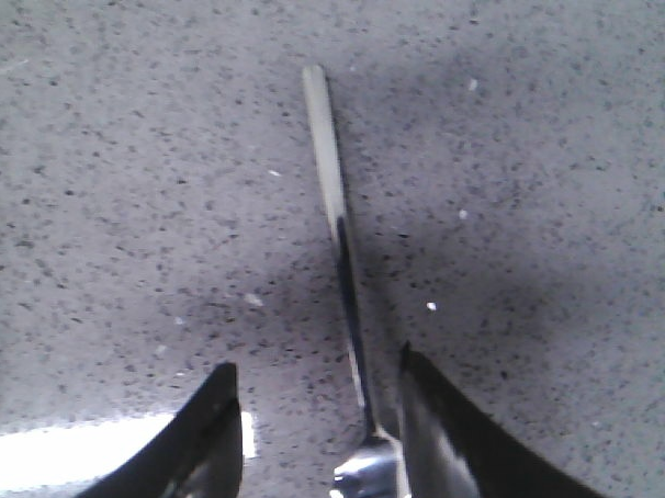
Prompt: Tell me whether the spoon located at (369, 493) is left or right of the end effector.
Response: Right.

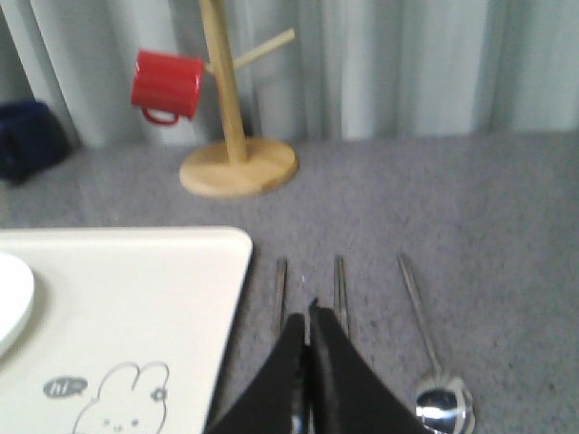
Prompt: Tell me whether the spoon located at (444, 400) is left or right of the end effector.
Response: Right.

